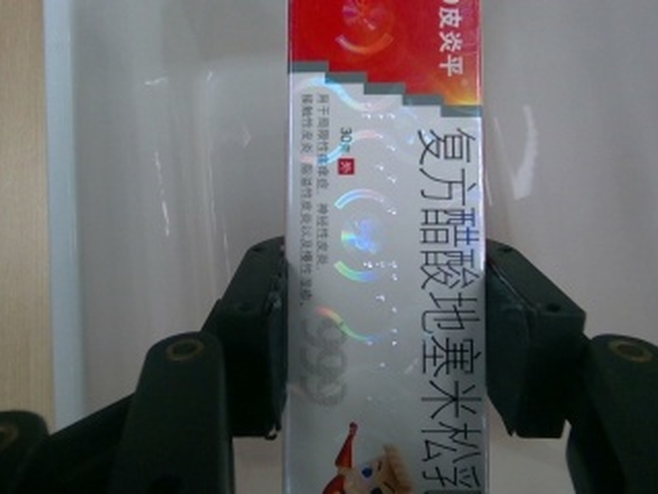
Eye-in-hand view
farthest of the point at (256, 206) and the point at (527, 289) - the point at (256, 206)
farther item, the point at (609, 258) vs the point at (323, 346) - the point at (609, 258)
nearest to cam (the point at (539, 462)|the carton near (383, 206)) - the carton near (383, 206)
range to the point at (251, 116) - 0.245 metres
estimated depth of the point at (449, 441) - 0.082 metres
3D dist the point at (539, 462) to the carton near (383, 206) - 0.199 metres
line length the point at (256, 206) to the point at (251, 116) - 0.051 metres
